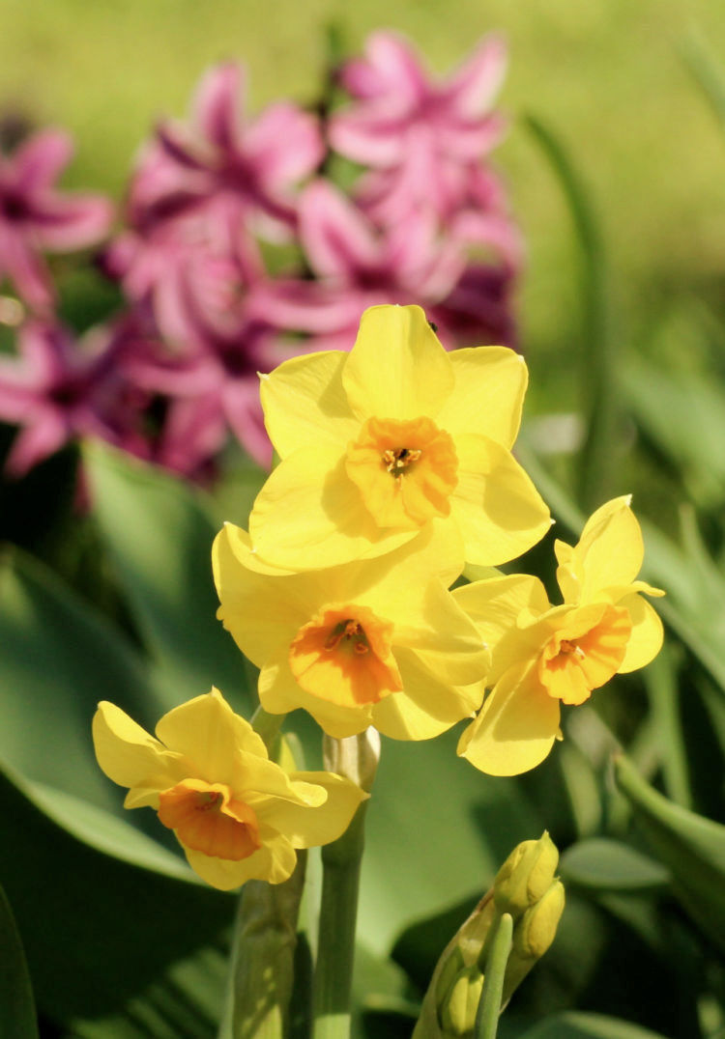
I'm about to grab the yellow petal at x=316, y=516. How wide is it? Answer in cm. 2 cm
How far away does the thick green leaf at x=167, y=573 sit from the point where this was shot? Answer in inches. 13 in
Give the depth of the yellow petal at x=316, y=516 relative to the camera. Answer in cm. 21 cm
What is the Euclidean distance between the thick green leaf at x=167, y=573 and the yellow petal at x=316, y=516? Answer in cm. 11 cm
